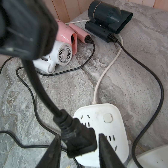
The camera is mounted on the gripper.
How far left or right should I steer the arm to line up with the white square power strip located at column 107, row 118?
About 5.0 centimeters to the right, I think.
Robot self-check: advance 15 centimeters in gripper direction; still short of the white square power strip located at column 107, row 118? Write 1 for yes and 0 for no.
0
